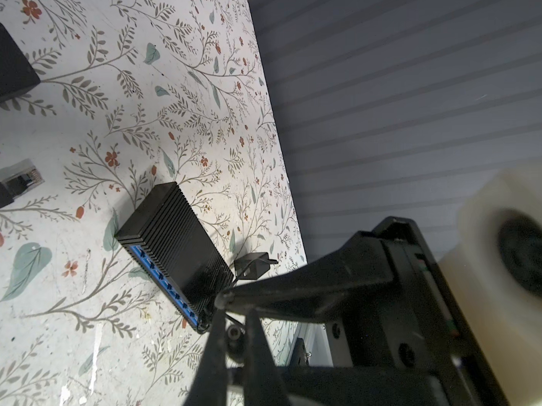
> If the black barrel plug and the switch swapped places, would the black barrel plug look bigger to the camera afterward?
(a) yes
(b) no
(b) no
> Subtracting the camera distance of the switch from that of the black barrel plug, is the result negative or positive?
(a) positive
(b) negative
(b) negative
